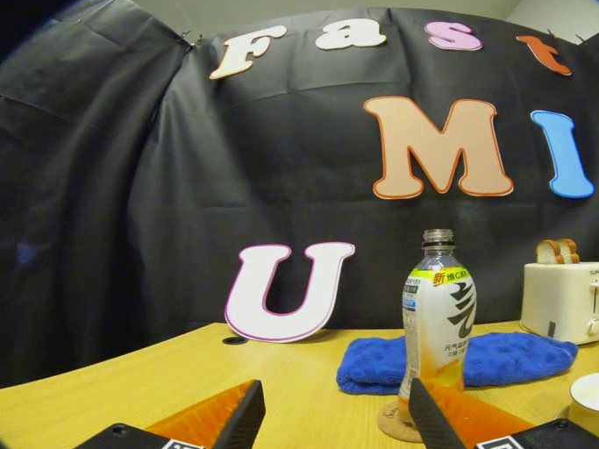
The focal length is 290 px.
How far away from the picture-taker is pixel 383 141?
608 mm

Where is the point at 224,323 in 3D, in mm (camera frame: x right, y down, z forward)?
(-201, 282, 671)

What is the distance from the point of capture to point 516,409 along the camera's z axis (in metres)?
0.146

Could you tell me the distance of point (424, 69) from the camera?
0.600 metres

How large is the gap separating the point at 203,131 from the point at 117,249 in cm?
44.5

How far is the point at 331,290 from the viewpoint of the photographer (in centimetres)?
60.0

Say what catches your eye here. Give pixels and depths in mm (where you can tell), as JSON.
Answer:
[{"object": "round cork coaster", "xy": [394, 424], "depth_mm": 180}, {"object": "capless water bottle", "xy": [438, 317]}]

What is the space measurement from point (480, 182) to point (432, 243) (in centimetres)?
46.5

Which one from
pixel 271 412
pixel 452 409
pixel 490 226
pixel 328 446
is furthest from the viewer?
pixel 490 226

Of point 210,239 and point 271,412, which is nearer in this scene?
point 271,412

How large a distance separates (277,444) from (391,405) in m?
0.126

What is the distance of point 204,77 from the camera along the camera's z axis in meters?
0.834

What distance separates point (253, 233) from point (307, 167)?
230 millimetres

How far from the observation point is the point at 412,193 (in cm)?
57.5

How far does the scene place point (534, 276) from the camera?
39.5 centimetres

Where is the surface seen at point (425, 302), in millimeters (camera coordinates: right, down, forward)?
(90, 62, 178)

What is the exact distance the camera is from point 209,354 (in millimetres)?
443

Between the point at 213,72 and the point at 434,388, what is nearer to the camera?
the point at 434,388
